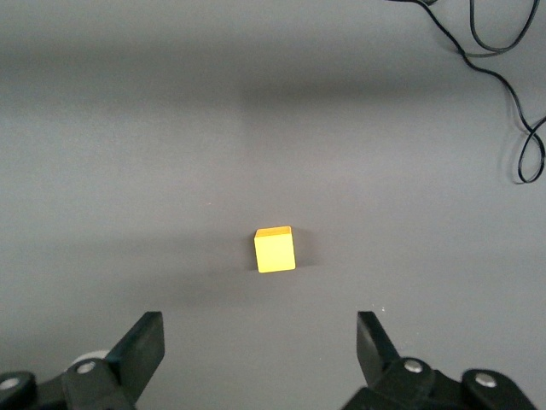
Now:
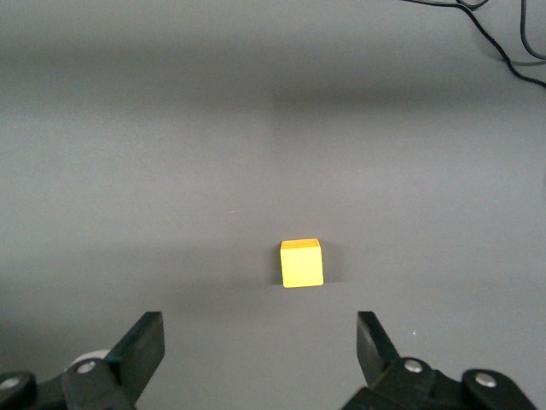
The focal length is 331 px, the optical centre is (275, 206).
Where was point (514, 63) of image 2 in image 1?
[468, 55]
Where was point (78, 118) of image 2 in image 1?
[56, 118]
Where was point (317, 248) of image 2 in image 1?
[289, 235]
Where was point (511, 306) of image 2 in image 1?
[470, 281]
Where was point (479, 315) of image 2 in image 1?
[441, 291]
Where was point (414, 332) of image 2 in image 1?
[383, 309]
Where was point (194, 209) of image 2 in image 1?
[173, 202]
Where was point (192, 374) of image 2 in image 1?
[178, 356]
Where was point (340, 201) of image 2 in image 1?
[310, 190]
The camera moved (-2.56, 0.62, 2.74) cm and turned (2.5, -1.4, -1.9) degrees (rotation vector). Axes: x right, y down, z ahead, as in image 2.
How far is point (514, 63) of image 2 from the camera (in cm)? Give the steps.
In image 1: (468, 55)
Lens distortion: small
With the camera's turn undone = (468, 55) rotated by (-2.5, 1.4, 1.9) degrees = (480, 77)
Disparity in x = 480 - 514 = -34 px
Pixels from centre = 480 - 275 = 205 px
Depth = (focal length × move right - pixels from centre × move ahead) / disparity = (331 × (-2.56) - 205 × 2.74) / (-34) = (-847.36 - 561.7) / (-34) = -1409.06 / (-34) = 41.4 cm
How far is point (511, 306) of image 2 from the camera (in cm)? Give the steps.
In image 1: (470, 281)
Lens distortion: small
With the camera's turn undone = (470, 281) rotated by (-2.5, 1.4, 1.9) degrees = (480, 304)
Disparity in x = 480 - 511 = -31 px
Pixels from centre = 480 - 275 = 205 px
Depth = (focal length × move right - pixels from centre × move ahead) / disparity = (331 × (-2.56) - 205 × 2.74) / (-31) = (-847.36 - 561.7) / (-31) = -1409.06 / (-31) = 45.5 cm
